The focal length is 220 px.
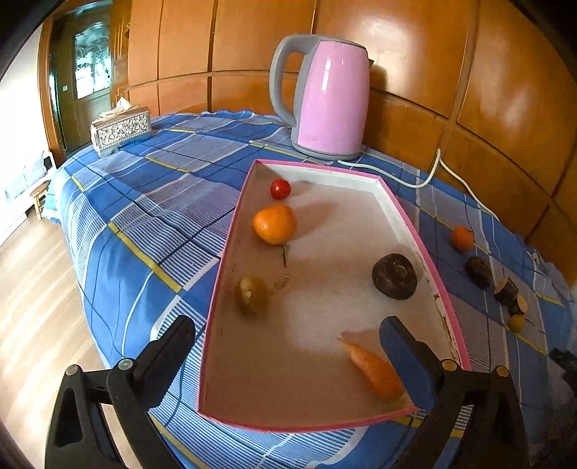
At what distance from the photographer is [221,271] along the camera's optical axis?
0.156 meters

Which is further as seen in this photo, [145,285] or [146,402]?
[145,285]

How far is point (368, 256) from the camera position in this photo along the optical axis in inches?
8.67

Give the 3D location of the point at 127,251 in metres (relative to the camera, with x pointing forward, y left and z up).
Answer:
(0.194, 0.172, 0.000)

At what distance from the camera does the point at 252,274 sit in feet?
0.623

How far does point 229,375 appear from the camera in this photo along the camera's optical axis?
12.8cm

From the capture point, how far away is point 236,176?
0.319 m

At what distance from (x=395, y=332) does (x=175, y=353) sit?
100 mm

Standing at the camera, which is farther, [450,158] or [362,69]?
[450,158]

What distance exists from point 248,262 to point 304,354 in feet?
0.313

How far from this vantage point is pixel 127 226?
21.8 centimetres

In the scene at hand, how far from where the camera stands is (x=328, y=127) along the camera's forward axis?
35.0 cm

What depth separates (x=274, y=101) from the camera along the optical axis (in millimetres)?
333

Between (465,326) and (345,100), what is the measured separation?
1.262ft

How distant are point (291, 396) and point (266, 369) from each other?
0.025 metres

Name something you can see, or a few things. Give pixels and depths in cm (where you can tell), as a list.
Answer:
- olive-brown fruit [253, 294]: 15.1 cm
- small yellowish fruit [517, 322]
- pink-rimmed tray [403, 213]: 24.2 cm
- tissue box [120, 130]: 38.7 cm
- pink kettle [325, 97]: 31.4 cm
- carrot [373, 368]: 12.6 cm

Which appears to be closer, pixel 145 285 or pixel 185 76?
pixel 145 285

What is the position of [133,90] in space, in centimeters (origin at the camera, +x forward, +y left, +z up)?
(76.6, 86.5, 91.2)
